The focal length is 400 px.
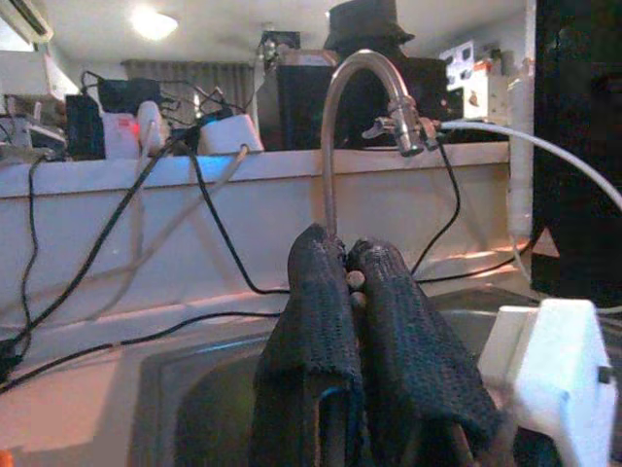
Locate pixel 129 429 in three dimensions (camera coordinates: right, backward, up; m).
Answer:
(-0.164, -0.345, -0.170)

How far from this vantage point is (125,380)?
16.77 inches

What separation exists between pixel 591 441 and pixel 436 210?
583 millimetres

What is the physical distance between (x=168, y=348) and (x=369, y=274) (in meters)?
0.473

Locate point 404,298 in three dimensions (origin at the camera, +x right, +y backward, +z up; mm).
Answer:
(17, -73, -11)

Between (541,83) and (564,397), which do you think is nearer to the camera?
(564,397)

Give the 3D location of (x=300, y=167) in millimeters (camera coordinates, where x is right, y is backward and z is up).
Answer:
(-20, -560, 98)

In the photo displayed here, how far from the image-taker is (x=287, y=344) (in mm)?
63

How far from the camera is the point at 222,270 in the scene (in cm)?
54.4

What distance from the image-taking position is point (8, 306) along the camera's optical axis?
0.447 m

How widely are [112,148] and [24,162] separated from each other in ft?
0.347

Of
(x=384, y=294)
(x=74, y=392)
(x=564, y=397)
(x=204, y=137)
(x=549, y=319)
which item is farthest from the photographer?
(x=204, y=137)

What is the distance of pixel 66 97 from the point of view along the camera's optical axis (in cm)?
49.7

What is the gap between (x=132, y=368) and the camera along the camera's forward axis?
44.9cm

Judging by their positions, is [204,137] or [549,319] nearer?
[549,319]

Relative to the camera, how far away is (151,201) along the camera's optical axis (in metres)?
0.489

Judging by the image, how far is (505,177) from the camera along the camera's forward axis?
2.340ft

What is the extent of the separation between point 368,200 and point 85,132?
1.343 feet

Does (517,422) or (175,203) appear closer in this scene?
(517,422)

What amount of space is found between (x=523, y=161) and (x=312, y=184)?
0.326 meters

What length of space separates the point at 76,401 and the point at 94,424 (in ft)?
0.181

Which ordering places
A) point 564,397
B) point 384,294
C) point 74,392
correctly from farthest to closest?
1. point 74,392
2. point 564,397
3. point 384,294

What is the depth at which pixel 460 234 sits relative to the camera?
70.0 centimetres
